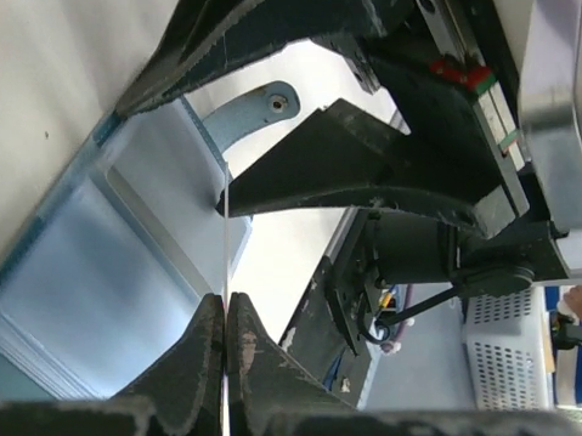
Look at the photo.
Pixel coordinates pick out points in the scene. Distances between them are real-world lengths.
How far do you reckon point (231, 125) is from point (359, 171)?
85 mm
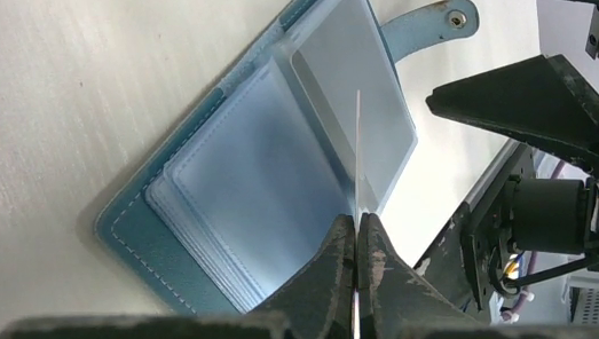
How far do you reckon point (202, 68) is from point (120, 22)?
29 mm
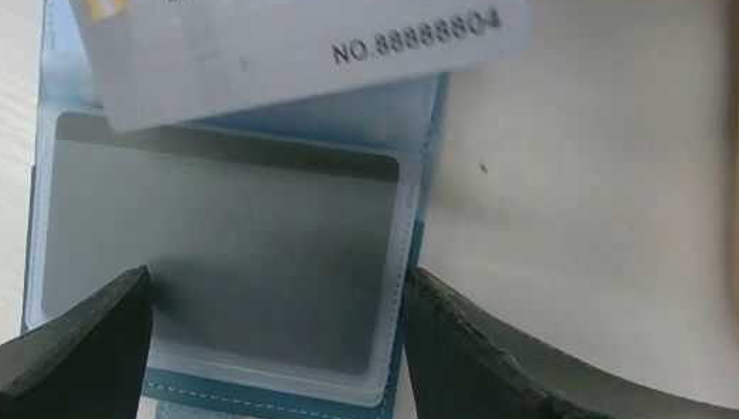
How far do you reckon point (147, 378) is from point (276, 269)?
46 mm
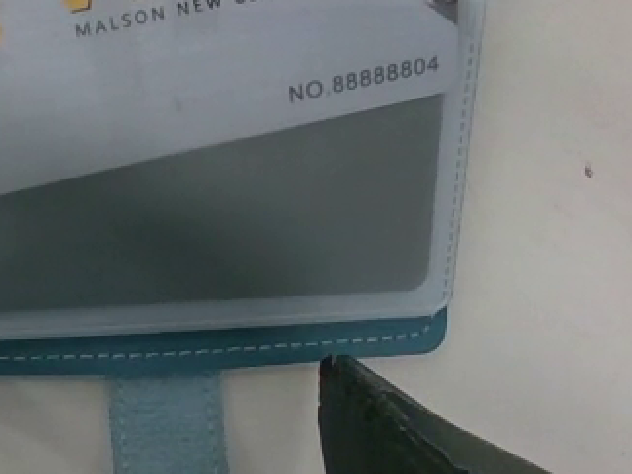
How far do you reckon point (279, 215) is from point (315, 354)?
29 mm
